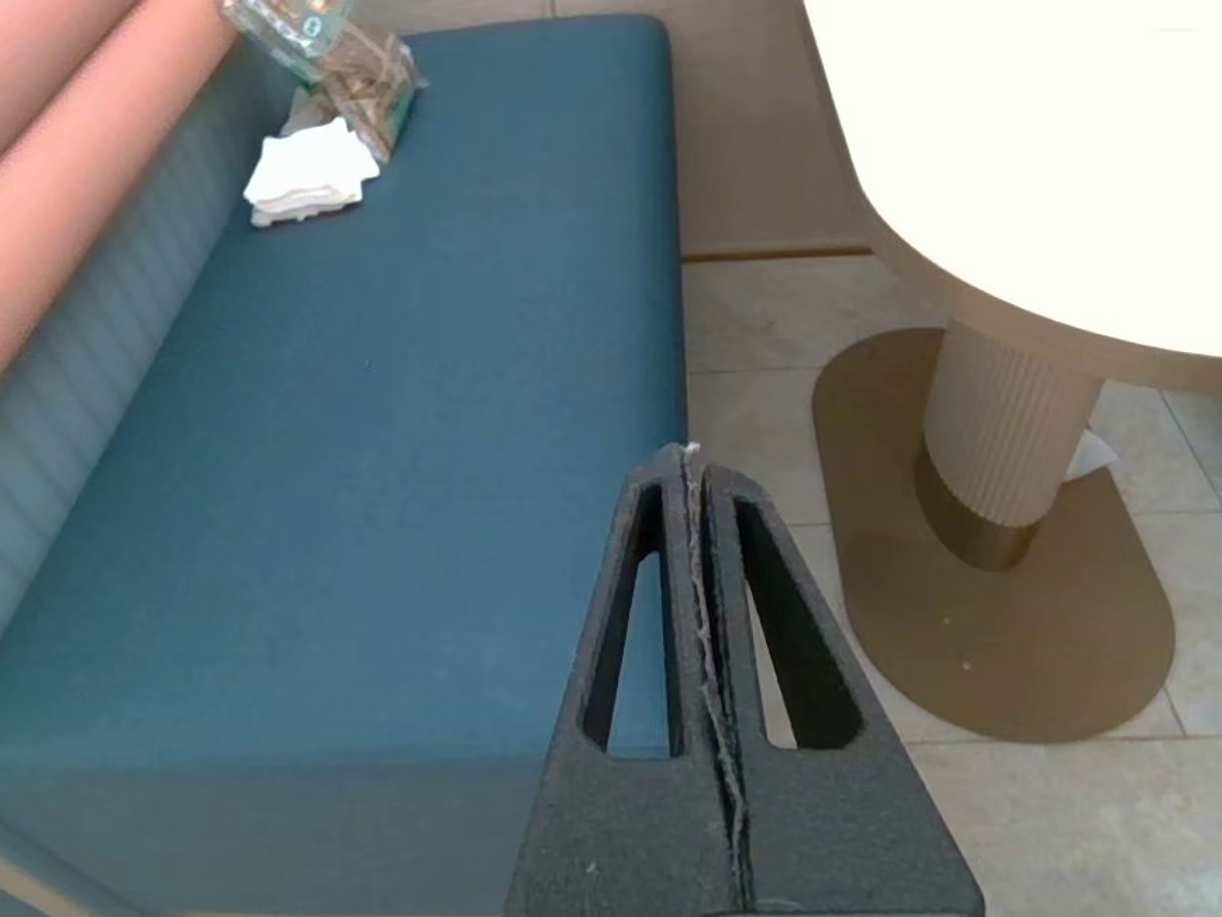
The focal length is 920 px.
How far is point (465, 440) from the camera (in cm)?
76.7
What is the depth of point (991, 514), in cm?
114.3
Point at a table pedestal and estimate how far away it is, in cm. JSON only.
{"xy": [1003, 435], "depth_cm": 105.4}
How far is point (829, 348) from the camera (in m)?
1.516
